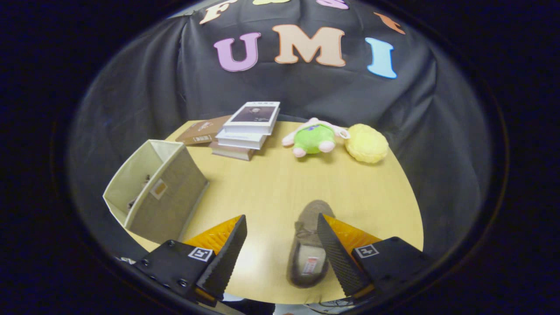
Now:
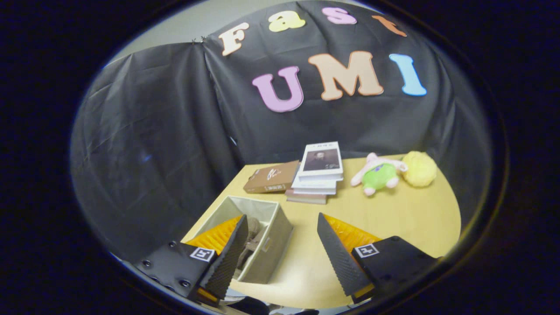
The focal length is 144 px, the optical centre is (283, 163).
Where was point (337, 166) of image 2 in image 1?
[266, 120]
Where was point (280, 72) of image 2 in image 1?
[241, 37]
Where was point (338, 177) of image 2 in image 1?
[266, 131]
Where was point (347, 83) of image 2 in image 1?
[305, 51]
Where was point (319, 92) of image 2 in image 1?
[274, 55]
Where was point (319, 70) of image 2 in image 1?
[280, 36]
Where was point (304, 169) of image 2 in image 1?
[233, 119]
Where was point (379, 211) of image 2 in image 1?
[307, 175]
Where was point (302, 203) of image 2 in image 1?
[225, 157]
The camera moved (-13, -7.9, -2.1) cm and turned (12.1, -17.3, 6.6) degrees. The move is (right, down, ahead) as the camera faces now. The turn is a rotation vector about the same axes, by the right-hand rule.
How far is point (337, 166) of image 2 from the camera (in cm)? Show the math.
Same point in image 1: (266, 120)
Lens distortion: too large to triangulate
Depth ≈ 53.6 cm
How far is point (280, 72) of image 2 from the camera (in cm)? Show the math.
Same point in image 1: (241, 37)
Lens distortion: too large to triangulate
Depth ≈ 71.9 cm
